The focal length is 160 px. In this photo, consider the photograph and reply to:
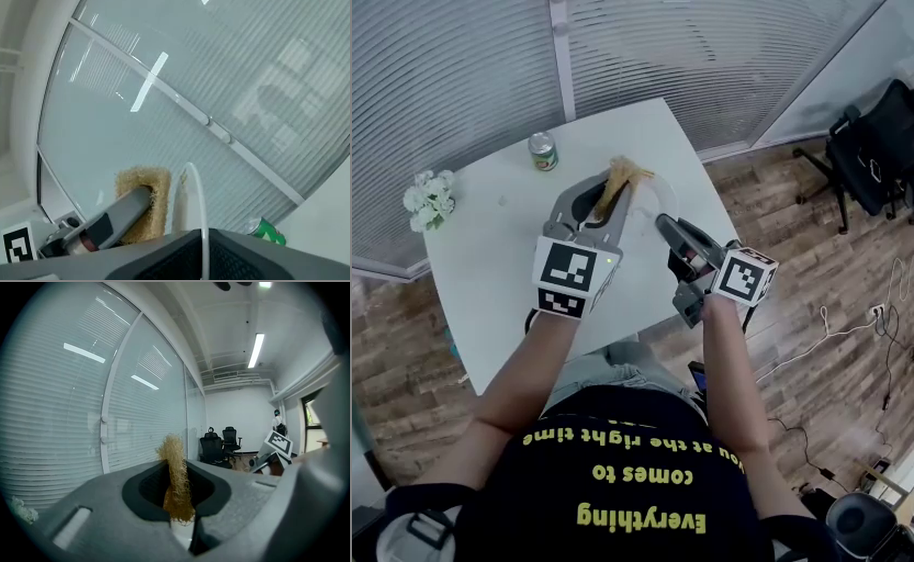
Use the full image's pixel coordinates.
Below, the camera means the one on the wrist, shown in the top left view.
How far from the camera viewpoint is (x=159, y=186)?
0.565 feet

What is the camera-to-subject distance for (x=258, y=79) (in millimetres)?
459

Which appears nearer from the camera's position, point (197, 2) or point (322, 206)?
point (322, 206)

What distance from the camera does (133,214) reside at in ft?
0.50

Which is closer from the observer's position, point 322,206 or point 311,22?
point 322,206

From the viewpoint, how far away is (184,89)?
23.03 inches

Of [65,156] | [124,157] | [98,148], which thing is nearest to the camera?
[124,157]

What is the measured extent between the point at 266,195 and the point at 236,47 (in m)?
0.53

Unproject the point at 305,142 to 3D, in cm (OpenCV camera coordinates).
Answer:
(40.7, 0.1, 40.7)

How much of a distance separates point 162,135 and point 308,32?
2.109ft

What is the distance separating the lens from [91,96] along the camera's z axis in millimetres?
847

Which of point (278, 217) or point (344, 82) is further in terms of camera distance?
point (278, 217)

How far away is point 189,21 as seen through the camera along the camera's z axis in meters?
0.54

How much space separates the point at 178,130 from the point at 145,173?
1.469 ft

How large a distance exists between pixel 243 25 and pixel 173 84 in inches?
12.62

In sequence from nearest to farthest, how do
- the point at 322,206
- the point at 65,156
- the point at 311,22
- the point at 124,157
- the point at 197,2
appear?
the point at 322,206 < the point at 311,22 < the point at 197,2 < the point at 124,157 < the point at 65,156

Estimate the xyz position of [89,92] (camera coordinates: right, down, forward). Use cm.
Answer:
(-47.1, -26.3, 85.2)

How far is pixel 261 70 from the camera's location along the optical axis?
1.473 ft

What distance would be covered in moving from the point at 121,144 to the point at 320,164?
2.687ft

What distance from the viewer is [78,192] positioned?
1.05 meters

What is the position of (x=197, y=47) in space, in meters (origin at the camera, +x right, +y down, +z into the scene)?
(0.071, -0.333, 0.541)

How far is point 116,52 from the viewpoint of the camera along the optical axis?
72.3 centimetres
